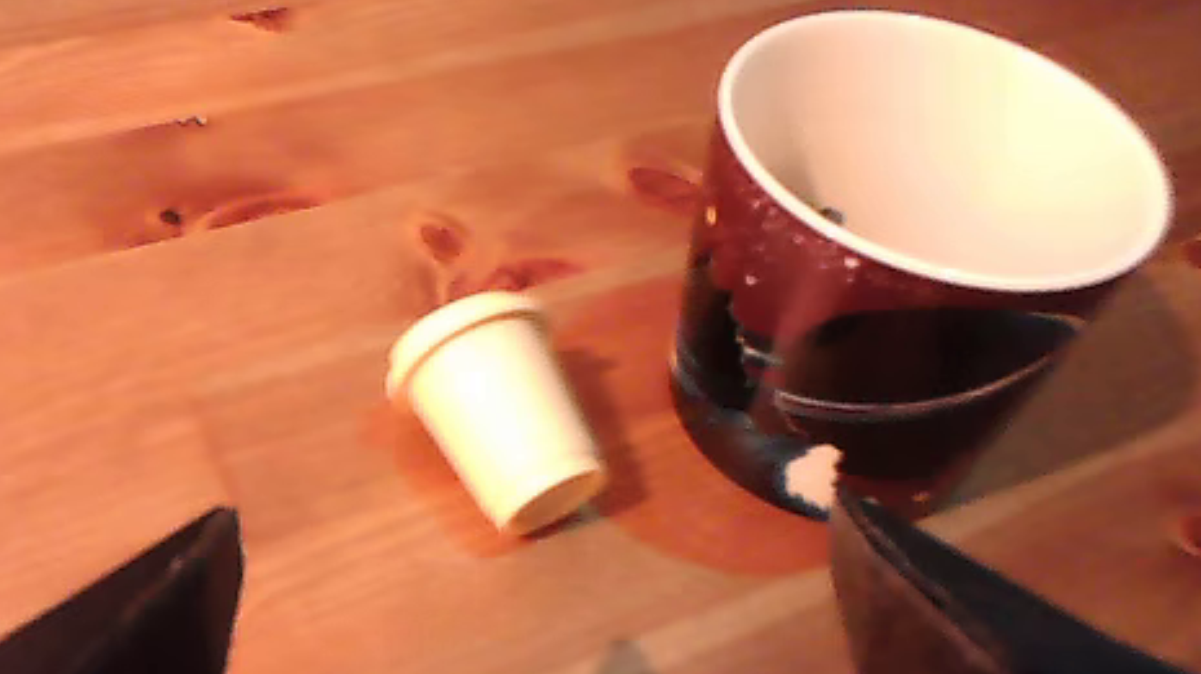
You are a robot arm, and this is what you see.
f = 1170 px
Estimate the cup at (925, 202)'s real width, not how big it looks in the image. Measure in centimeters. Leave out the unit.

7.5

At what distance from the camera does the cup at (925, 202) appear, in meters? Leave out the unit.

0.262

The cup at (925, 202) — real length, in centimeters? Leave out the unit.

10.6

